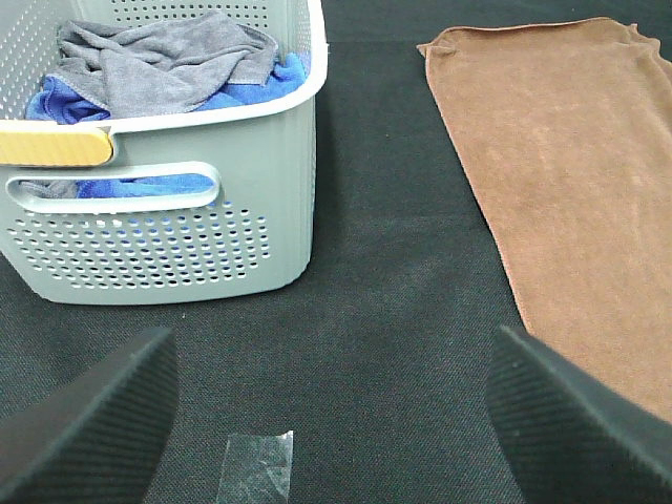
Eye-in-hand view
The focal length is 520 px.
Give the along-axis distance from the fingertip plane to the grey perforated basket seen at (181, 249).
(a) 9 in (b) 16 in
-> a
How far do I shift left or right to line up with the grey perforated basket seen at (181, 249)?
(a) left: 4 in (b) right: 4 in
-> a
